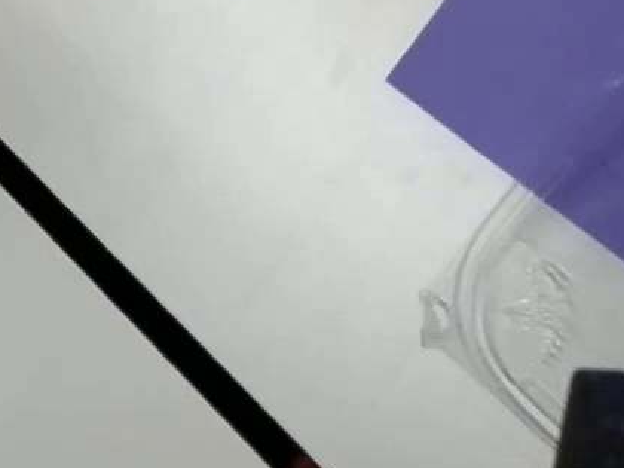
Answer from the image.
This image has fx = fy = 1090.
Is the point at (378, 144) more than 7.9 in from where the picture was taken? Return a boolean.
true
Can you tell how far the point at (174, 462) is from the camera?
The point at (174, 462) sits about 0.52 m away.
